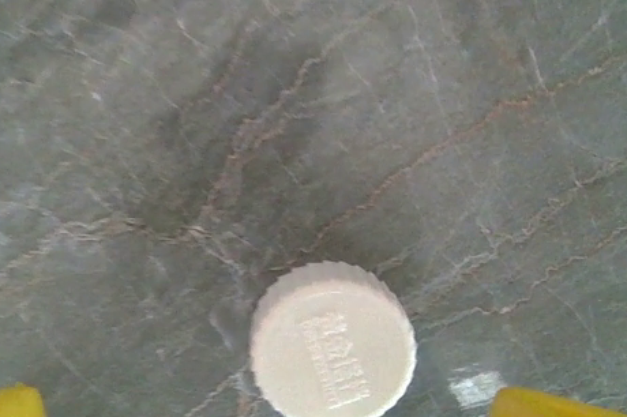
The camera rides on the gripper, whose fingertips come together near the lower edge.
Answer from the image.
remaining TCP advance to the white cap near x=333, y=345: 3.5cm.
lateral move to align with the white cap near x=333, y=345: Right: 1.6cm.
